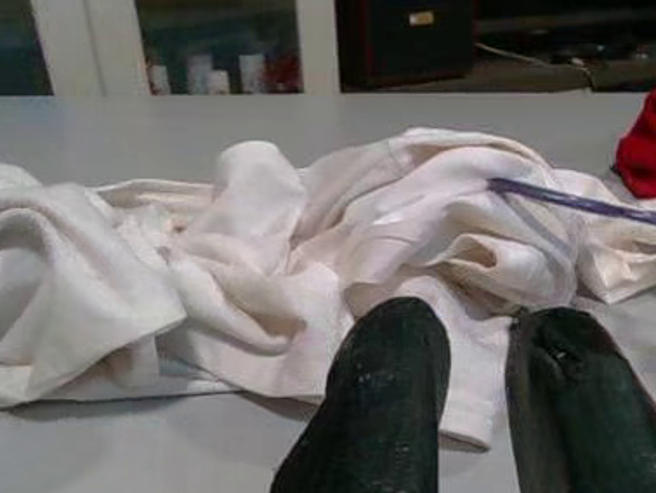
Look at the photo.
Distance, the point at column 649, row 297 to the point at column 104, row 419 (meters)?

Approx. 0.247 meters

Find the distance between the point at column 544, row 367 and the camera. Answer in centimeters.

Approx. 8.0 centimeters

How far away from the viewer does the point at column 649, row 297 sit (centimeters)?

Approx. 32.3 centimeters

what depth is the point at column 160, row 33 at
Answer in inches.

Approx. 47.6 inches

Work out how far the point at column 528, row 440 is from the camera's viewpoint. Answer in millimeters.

Approx. 80 millimeters

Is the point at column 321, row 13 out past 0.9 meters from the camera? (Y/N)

Y

